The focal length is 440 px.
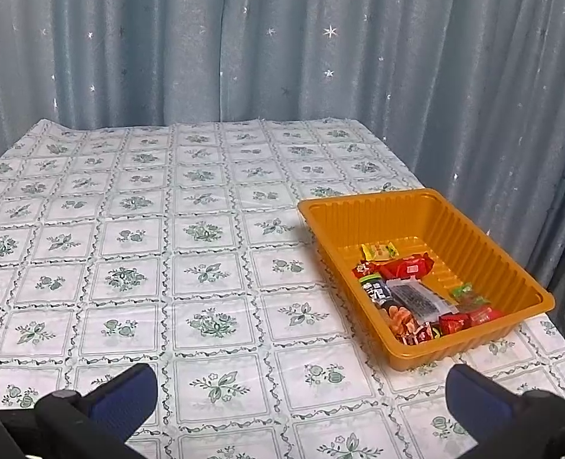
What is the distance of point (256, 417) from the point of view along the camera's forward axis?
1.214ft

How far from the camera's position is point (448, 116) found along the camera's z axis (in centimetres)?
113.2

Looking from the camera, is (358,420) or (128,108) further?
(128,108)

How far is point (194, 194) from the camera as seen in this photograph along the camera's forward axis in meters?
0.70

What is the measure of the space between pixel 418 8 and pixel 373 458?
105.7cm

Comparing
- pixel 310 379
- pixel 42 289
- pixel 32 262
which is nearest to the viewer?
pixel 310 379

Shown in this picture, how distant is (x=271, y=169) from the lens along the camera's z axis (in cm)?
78.9

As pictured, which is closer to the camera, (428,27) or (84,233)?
(84,233)

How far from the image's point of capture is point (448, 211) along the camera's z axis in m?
0.58

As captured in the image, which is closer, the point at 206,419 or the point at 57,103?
the point at 206,419

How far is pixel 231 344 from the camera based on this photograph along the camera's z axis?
44.4 centimetres

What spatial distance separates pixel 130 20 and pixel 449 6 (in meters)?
0.80

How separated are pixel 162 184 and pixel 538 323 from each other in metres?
0.61

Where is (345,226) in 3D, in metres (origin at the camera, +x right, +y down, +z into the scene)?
(0.084, -0.004, 0.593)

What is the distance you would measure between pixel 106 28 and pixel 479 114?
98.0 centimetres

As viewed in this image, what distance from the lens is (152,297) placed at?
0.50 metres

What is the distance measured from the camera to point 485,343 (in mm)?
451

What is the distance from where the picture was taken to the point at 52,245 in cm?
56.6

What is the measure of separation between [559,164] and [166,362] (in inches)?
55.18

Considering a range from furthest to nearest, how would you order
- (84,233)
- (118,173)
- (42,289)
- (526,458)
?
(118,173)
(84,233)
(42,289)
(526,458)

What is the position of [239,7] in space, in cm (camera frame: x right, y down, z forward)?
(-9.8, -49.0, 88.3)

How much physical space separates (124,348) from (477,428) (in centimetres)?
39.9

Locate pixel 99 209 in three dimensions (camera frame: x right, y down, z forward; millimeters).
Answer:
(-279, -33, 634)
